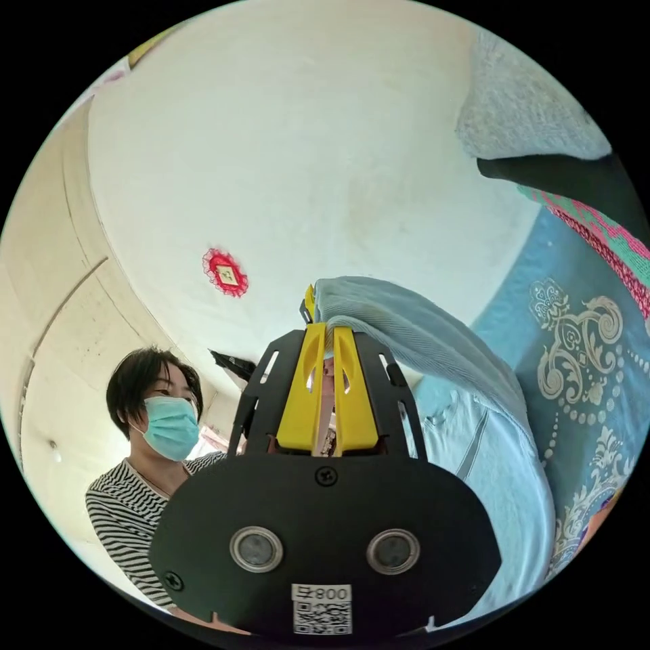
**Depth to the spot at 322,203, please.
a: 55.3 cm
b: 220.8 cm
c: 441.1 cm
d: 110.6 cm**
a: 55.3 cm

**I'm wondering how far the spot at 239,233 is from the spot at 322,203.
a: 19.2 cm
b: 41.1 cm**
b: 41.1 cm

**Depth-wise, which is further back, the spot at 260,283 or the spot at 313,244?
a: the spot at 313,244
b: the spot at 260,283**
b: the spot at 260,283

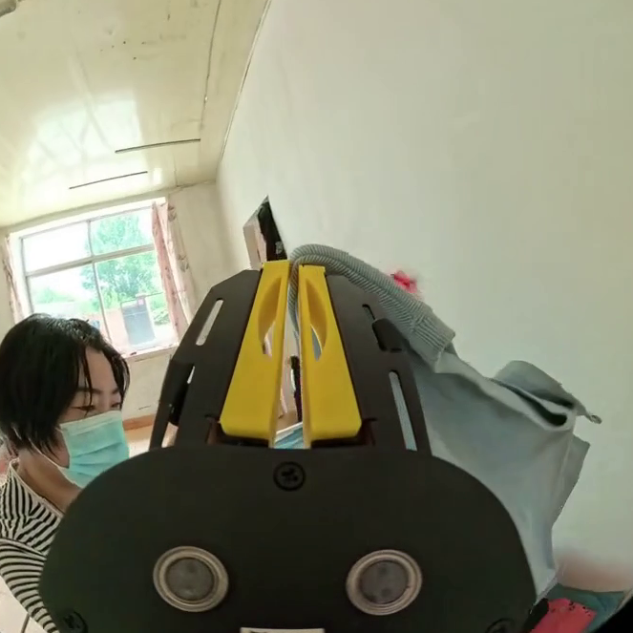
**Depth to the spot at 383,122, please.
a: 74.5 cm
b: 113.3 cm
c: 172.2 cm**
a: 74.5 cm

**I'm wondering how far the spot at 377,179 is from the spot at 73,257.
a: 205.7 cm
b: 925.0 cm
c: 1961.8 cm
d: 436.2 cm**
d: 436.2 cm

**Depth-wise, which is further back, the spot at 78,212 or the spot at 377,179?
a: the spot at 78,212
b: the spot at 377,179**
a: the spot at 78,212

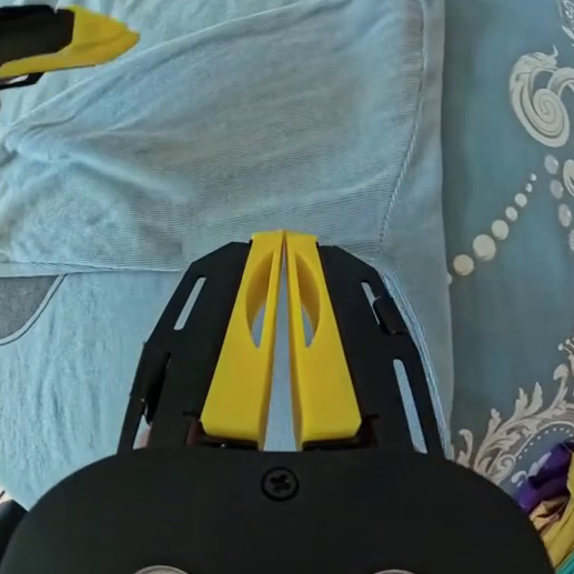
**Depth to the spot at 336,158, please.
a: 7.1 cm
b: 10.5 cm
c: 23.4 cm
d: 15.7 cm**
c: 23.4 cm

**I'm wondering how far the spot at 288,179 is from the spot at 72,77.
a: 14.6 cm
b: 28.9 cm**
b: 28.9 cm

**Depth-wise, which is further back, the spot at 288,179 or the spot at 334,345?
a: the spot at 288,179
b: the spot at 334,345**
a: the spot at 288,179

